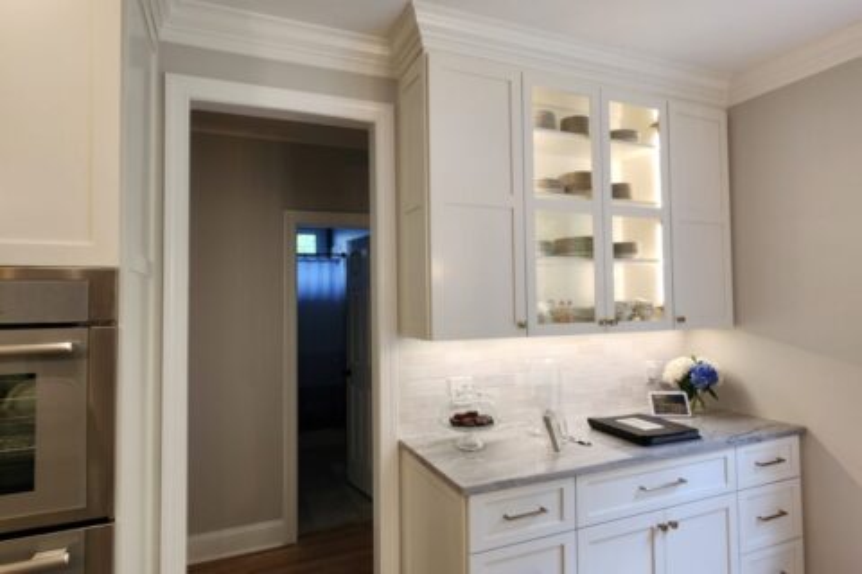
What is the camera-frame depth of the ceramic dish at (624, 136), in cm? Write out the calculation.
Edge pixels: (609, 135), (638, 135)
Actual size across the view ≈ 14.4 cm
Apparent size = 638 − 609 = 29 px
Focal length ≈ 490 px
Depth = focal length × actual size / apparent size = 490 × 14.4 / 29 = 243.3 cm
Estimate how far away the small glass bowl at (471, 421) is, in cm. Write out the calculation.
Edge pixels: (473, 397), (473, 451)
Actual size across the view ≈ 23.6 cm
Apparent size = 451 − 397 = 54 px
Depth = focal length × actual size / apparent size = 490 × 23.6 / 54 = 214.1 cm
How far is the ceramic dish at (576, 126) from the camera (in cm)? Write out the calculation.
Edge pixels: (559, 122), (589, 127)
Actual size across the view ≈ 14.3 cm
Apparent size = √((589 − 559)² + (127 − 122)²) = 30 px
Depth = focal length × actual size / apparent size = 490 × 14.3 / 30 = 233.6 cm
